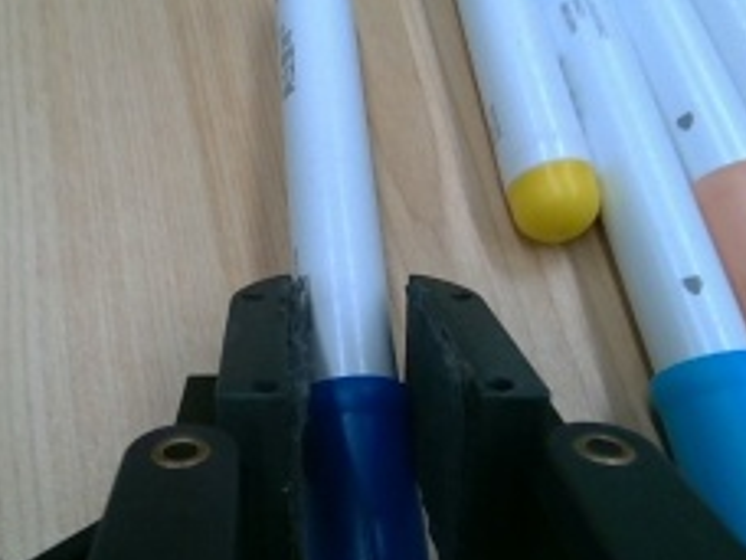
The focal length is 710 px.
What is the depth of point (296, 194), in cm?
10.1
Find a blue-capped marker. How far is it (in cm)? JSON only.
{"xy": [721, 404], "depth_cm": 10.0}
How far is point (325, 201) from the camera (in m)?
0.098
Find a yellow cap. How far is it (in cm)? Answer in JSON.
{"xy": [551, 194], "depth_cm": 11.9}
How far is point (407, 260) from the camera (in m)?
0.126
